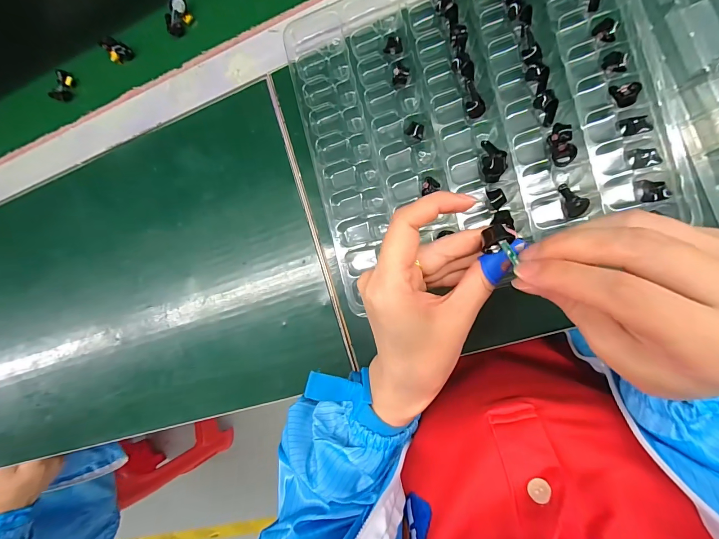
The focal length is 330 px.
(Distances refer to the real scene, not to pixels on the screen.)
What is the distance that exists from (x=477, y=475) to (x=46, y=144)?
1.720 feet

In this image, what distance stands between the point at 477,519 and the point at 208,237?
0.312m

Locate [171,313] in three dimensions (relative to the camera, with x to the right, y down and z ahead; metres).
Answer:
(-0.194, 0.046, 0.346)

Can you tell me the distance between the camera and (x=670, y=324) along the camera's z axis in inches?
4.80

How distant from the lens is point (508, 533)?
16.9cm

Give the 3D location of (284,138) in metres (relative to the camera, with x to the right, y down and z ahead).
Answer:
(-0.071, -0.125, 0.317)

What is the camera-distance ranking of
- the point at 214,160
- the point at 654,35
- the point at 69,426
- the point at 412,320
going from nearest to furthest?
the point at 412,320 → the point at 654,35 → the point at 214,160 → the point at 69,426

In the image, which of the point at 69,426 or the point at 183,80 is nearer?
the point at 183,80

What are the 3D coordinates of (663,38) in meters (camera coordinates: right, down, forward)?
(0.225, -0.171, 0.248)

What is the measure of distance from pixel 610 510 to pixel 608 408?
5.8cm

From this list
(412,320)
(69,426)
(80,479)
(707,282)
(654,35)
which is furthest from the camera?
(80,479)

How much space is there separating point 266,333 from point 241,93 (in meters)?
0.235

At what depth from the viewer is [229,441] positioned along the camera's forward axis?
44.16 inches

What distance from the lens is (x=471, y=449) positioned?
20.5 centimetres

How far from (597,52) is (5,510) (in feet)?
2.687

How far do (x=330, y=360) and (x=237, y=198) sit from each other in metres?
0.182

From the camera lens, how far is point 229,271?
1.093ft

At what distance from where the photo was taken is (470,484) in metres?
0.189

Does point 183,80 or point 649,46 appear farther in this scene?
point 183,80

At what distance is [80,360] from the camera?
36.5 cm

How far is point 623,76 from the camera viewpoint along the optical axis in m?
0.239

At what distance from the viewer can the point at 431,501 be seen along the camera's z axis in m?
0.192

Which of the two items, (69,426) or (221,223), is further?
(69,426)
